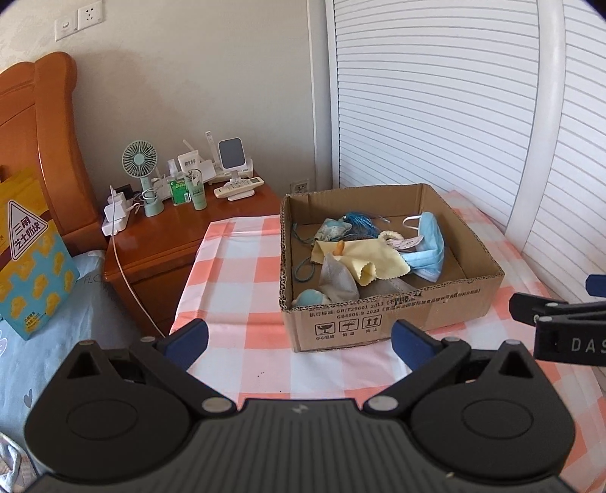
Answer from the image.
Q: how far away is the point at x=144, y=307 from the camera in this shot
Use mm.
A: Somewhere near 629 millimetres.
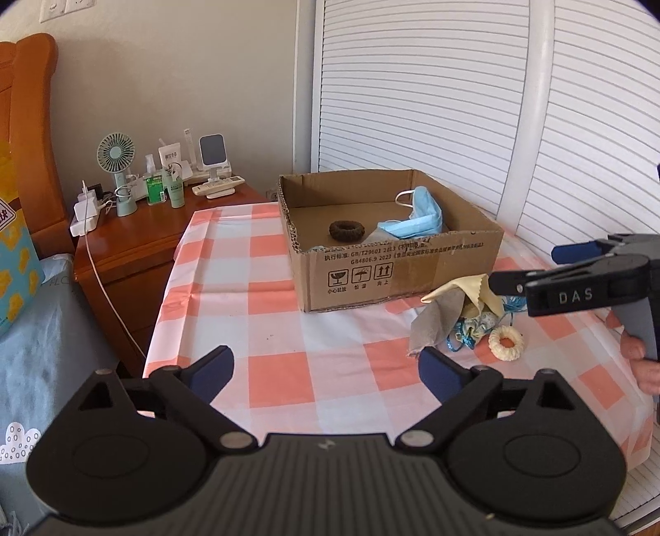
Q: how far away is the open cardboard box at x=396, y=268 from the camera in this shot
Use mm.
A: Somewhere near 310 millimetres.
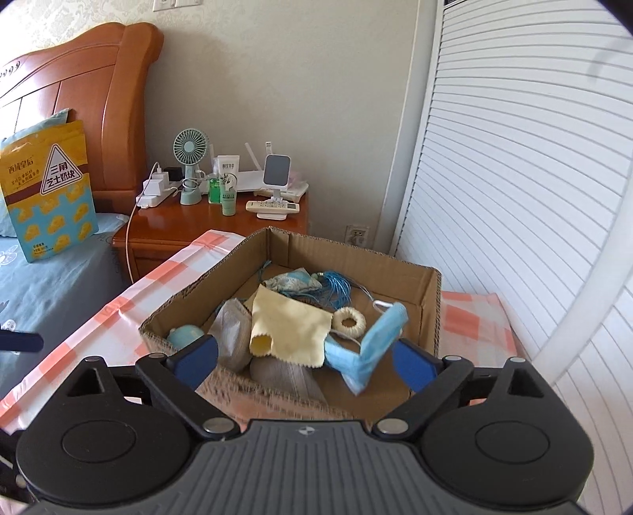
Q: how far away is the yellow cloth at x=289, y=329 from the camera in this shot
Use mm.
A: Somewhere near 297 millimetres.
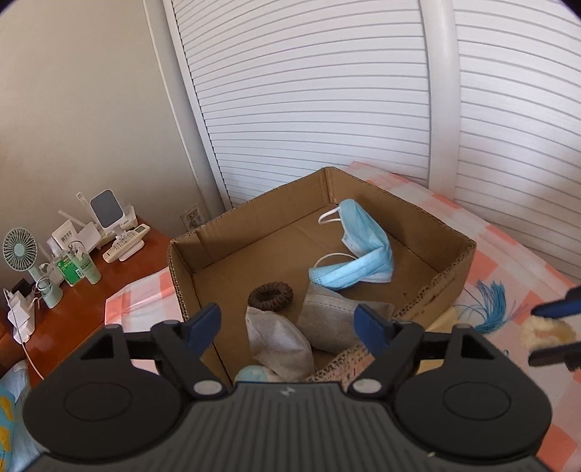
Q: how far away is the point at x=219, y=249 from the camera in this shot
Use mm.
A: Somewhere near 357 millimetres.
